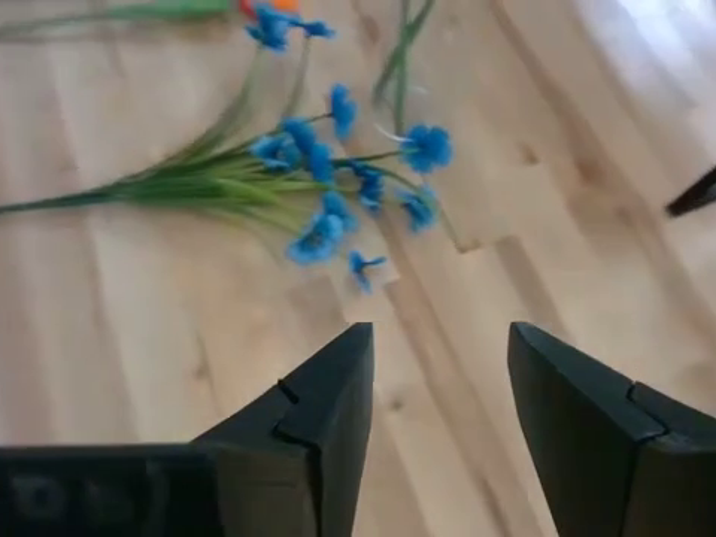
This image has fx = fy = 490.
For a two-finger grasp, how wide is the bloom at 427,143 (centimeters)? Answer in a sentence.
It's about 3.5 centimeters across.
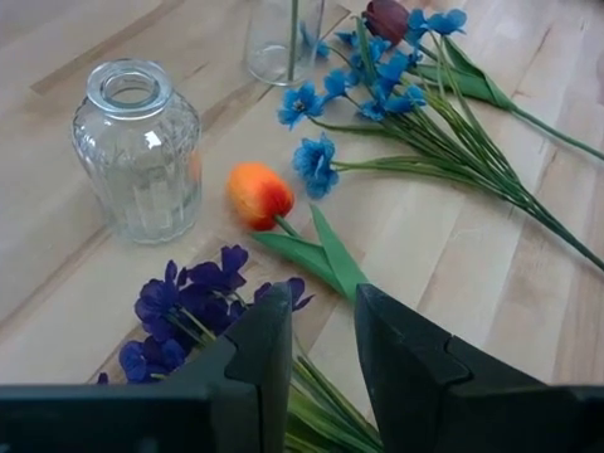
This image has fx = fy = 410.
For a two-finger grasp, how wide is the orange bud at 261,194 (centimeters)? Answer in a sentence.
It's about 3.9 centimeters across.
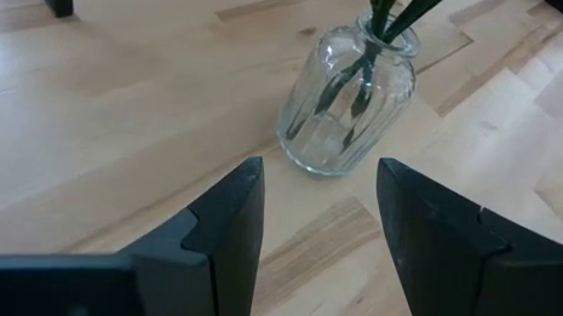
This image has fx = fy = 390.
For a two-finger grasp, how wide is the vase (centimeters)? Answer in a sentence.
It's about 5.7 centimeters across.
